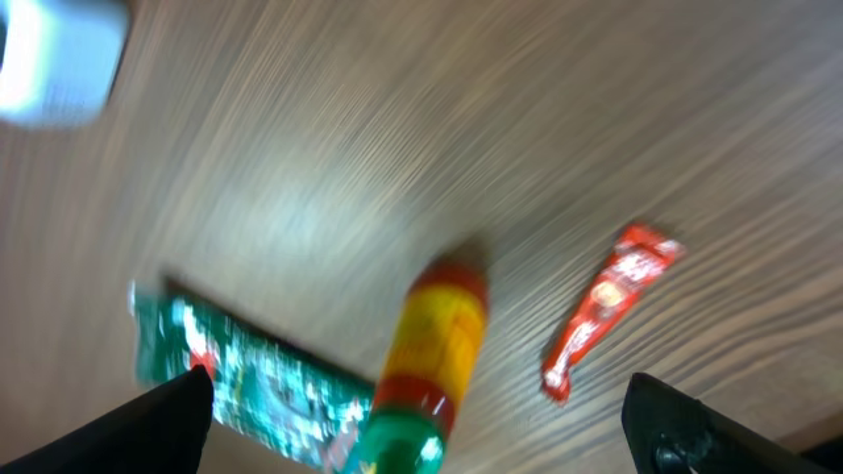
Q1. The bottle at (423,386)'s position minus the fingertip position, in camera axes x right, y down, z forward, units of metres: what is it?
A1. 0.004, 0.049, 0.142

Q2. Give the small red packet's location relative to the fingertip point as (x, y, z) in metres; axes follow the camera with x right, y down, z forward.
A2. 0.151, -0.024, 0.185

